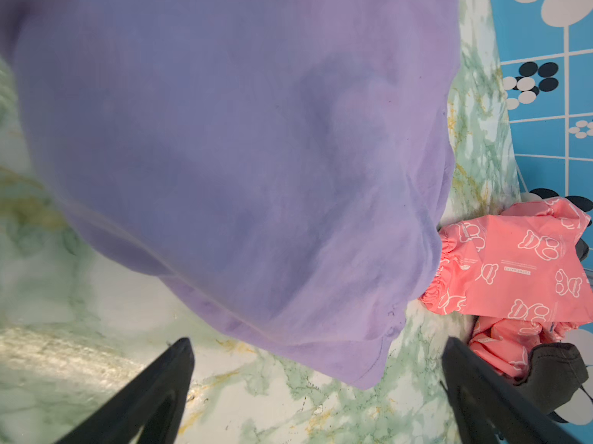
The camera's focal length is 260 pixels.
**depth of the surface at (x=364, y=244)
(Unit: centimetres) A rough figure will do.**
Looking through the camera, the surface at (x=364, y=244) is about 14 cm away.

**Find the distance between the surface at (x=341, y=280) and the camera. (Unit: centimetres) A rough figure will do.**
The surface at (x=341, y=280) appears at a camera distance of 14 cm.

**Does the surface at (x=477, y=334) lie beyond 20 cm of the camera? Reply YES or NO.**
YES

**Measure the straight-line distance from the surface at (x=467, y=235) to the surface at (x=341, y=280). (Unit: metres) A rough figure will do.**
The surface at (x=467, y=235) and the surface at (x=341, y=280) are 0.27 m apart.

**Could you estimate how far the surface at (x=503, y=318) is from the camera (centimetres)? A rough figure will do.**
From the viewpoint of this photo, the surface at (x=503, y=318) is 42 cm away.

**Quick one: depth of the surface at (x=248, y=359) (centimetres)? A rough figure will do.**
The estimated depth of the surface at (x=248, y=359) from the camera is 19 cm.

